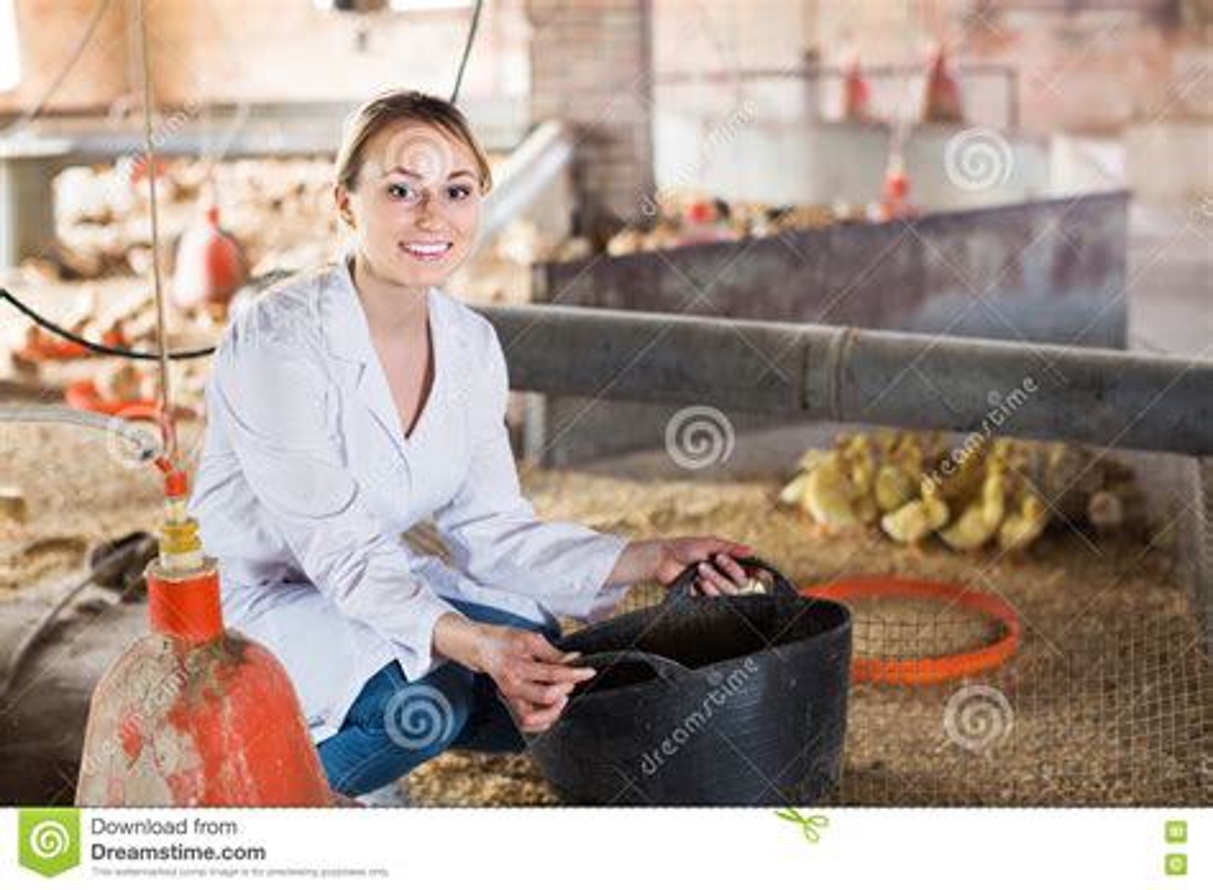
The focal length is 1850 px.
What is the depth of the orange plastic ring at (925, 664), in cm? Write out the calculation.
Edges: (809, 593), (997, 595)
Real size ~ 24.1 cm
Size in the image = sqrt((997 - 809)**2 + (595 - 593)**2) = 188 px
Depth = focal length * real size / size in the image = 1850 * 24.1 / 188 = 237.2 cm
